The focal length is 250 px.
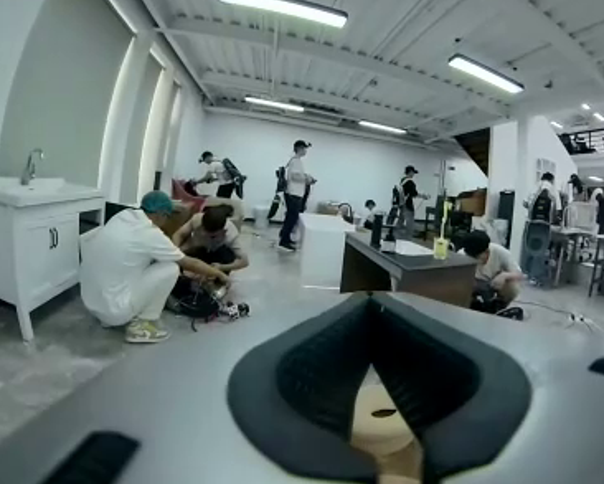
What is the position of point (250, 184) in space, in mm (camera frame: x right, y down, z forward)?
(-1039, -1091, 4891)

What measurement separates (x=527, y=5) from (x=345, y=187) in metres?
3.96

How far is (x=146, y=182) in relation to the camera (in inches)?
143.61

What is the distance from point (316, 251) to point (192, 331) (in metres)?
1.54

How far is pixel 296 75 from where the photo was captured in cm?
359.3

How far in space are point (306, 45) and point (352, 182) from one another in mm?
2664

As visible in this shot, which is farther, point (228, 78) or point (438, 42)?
point (228, 78)

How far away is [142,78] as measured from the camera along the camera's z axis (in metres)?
2.77

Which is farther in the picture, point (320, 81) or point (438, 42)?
point (320, 81)

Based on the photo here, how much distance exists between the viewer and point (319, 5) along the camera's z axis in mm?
1472

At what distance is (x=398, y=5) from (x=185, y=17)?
2565mm

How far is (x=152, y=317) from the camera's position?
1540 mm

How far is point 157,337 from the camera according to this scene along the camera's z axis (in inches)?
60.44

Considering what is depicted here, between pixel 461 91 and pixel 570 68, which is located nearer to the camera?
pixel 570 68

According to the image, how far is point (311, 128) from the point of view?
4537 mm

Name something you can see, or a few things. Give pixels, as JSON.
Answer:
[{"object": "beige container", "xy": [383, 417]}]

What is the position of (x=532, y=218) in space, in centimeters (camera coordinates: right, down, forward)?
(296.5, -11.8, 242.6)

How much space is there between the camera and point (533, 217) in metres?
2.41
